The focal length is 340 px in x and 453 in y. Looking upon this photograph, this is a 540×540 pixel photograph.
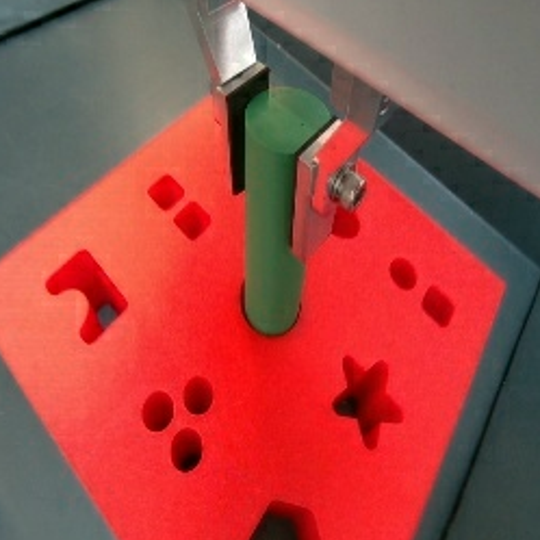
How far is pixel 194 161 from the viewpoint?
231 millimetres

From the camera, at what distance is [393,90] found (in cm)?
7.1

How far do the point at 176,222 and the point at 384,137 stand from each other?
0.23 metres

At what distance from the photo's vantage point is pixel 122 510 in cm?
14.3

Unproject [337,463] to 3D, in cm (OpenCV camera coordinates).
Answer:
(3.3, 7.0, 16.4)

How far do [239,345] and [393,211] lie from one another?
132mm

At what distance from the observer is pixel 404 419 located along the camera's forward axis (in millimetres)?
178

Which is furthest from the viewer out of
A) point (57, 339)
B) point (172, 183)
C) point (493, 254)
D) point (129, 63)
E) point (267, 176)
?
point (129, 63)

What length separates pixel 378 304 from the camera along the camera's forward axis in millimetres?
204

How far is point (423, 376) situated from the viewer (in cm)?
19.0

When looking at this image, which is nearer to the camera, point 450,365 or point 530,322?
point 450,365

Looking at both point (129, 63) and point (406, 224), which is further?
point (129, 63)

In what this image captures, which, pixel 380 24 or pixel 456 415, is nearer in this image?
pixel 380 24

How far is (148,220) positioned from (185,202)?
24 mm

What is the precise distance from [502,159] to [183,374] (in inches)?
5.88

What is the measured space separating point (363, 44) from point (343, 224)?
0.18 metres

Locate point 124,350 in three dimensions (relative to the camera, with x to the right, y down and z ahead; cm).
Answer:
(-7.5, 3.1, 17.2)

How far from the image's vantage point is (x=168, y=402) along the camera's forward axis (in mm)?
170

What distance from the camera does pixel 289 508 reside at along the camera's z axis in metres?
0.16

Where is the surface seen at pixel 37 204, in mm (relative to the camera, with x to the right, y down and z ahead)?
(-182, -38, 258)

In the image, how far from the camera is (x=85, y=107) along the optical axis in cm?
30.8

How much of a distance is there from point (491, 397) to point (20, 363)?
294mm

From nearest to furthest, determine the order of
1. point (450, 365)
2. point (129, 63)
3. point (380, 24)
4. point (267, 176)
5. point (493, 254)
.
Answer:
point (380, 24), point (267, 176), point (450, 365), point (493, 254), point (129, 63)
